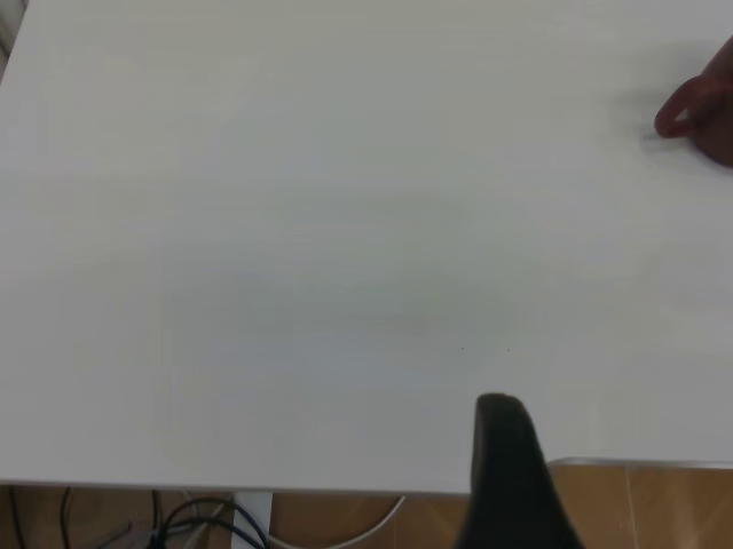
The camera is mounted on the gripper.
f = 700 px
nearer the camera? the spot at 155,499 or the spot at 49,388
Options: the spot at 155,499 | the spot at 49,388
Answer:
the spot at 49,388
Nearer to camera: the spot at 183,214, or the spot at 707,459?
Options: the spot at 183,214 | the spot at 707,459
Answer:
the spot at 707,459
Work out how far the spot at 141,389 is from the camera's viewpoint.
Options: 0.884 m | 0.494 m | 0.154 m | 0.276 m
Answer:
0.494 m
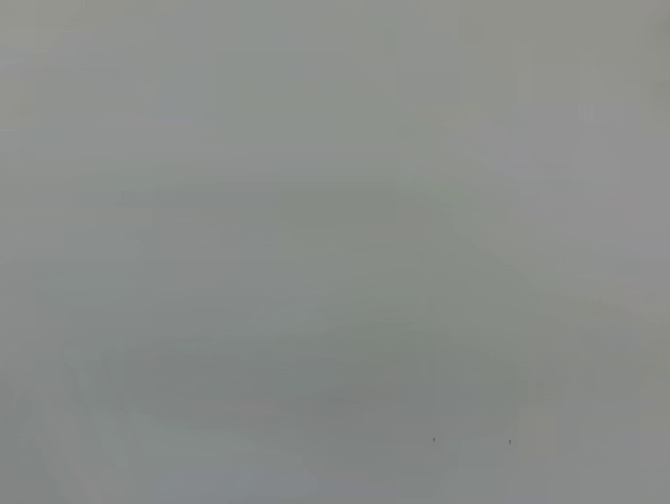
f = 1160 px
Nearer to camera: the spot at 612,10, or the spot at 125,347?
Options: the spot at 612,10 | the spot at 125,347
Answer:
the spot at 125,347
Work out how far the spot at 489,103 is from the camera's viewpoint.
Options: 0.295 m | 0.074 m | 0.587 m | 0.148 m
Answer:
0.587 m
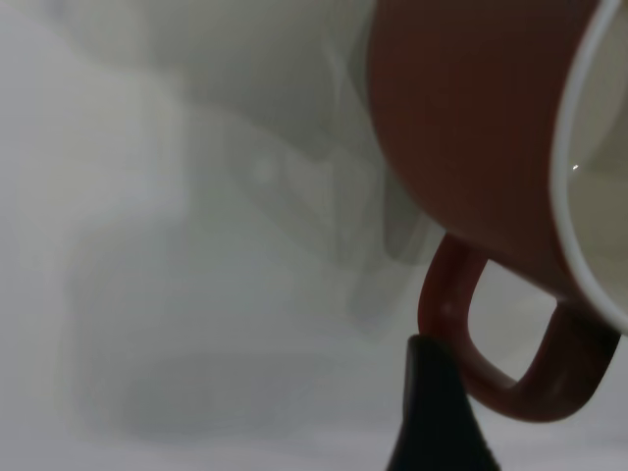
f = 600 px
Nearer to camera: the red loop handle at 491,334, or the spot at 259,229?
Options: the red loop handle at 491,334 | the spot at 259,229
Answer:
the spot at 259,229
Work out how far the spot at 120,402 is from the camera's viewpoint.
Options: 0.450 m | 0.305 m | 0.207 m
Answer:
0.207 m
